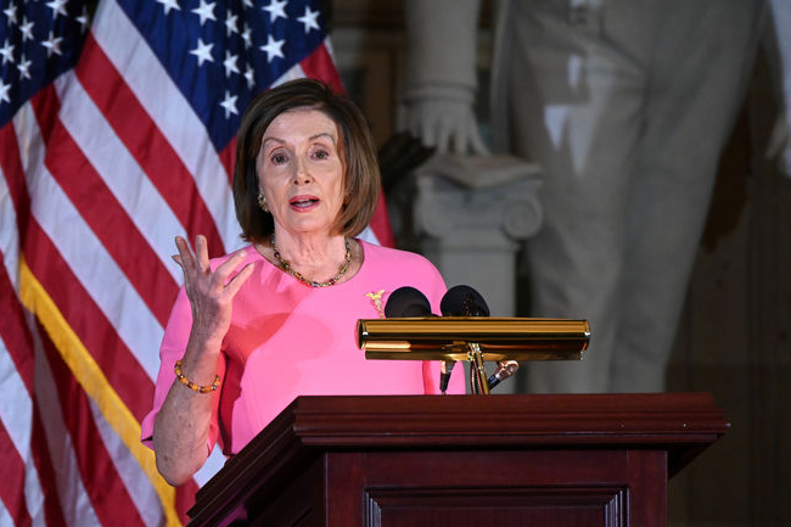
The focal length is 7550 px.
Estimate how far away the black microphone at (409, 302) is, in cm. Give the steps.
Opposite edges: (383, 309), (431, 308)
Actual size across the view ~ 5.9 cm
Size in pixels = sqrt((431 - 383)**2 + (309 - 308)**2) = 48 px
Depth = focal length * actual size / size in pixels = 7550 * 5.9 / 48 = 928.0 cm
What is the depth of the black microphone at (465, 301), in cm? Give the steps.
Opposite edges: (440, 307), (489, 307)
Actual size across the view ~ 6.0 cm
Size in pixels = 489 - 440 = 49 px
Depth = focal length * actual size / size in pixels = 7550 * 6.0 / 49 = 924.5 cm
